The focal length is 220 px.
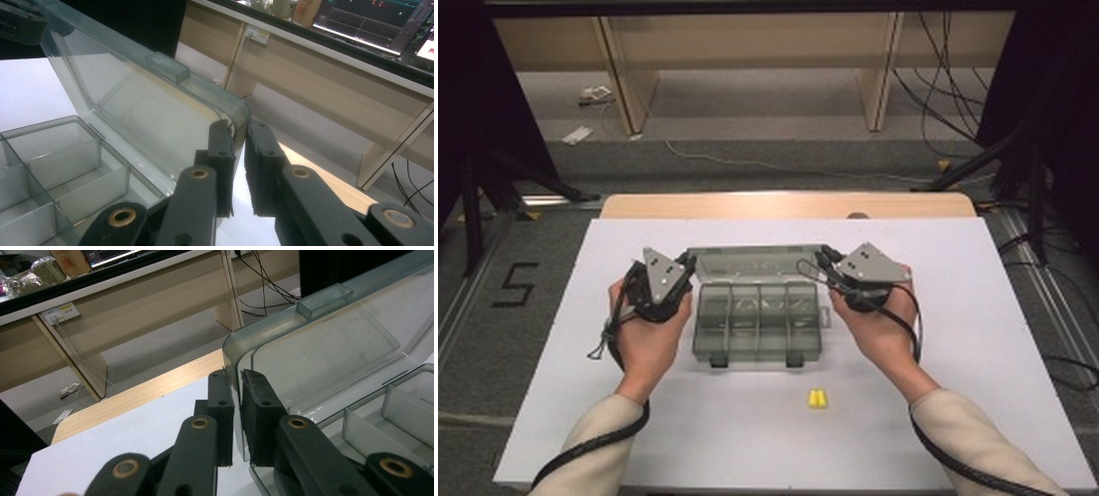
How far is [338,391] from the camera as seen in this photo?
20.7 cm

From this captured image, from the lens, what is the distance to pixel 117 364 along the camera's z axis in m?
2.090

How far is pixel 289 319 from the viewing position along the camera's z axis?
9.4 cm

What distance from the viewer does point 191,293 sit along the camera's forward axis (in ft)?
5.197

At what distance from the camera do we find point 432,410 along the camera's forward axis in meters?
0.174

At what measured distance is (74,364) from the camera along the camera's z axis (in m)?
1.489

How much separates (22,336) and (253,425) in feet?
5.562

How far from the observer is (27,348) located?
1.339m

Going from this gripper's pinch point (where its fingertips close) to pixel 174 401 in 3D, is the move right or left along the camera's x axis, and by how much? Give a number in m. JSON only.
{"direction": "left", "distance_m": 0.072}

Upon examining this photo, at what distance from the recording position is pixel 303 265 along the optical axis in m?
1.329

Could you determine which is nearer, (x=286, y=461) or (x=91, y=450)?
(x=286, y=461)

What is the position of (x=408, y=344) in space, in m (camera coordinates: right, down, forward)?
(0.179, -0.028, 0.207)

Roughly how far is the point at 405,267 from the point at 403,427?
167 mm

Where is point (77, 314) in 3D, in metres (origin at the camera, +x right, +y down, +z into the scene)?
(-0.844, -0.358, 1.335)

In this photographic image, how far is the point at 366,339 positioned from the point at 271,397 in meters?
0.150

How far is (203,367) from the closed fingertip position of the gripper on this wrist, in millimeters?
311

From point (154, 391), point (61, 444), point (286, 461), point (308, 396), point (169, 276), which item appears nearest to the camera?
point (286, 461)

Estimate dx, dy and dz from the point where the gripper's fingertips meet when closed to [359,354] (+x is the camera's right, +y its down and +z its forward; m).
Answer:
(0.114, -0.024, 0.078)

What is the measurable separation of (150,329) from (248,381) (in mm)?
1627

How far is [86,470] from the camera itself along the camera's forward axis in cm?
26.9

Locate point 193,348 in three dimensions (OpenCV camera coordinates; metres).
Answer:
(-0.208, -0.214, 1.954)

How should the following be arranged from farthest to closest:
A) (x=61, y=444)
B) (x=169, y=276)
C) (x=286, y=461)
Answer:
(x=169, y=276)
(x=61, y=444)
(x=286, y=461)

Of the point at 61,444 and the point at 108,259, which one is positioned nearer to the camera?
the point at 61,444

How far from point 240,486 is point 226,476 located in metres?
0.018

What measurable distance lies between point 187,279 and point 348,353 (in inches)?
59.15

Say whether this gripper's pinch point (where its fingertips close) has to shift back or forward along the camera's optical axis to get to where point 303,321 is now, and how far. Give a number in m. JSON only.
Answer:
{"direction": "back", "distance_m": 0.018}

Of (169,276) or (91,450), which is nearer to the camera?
(91,450)
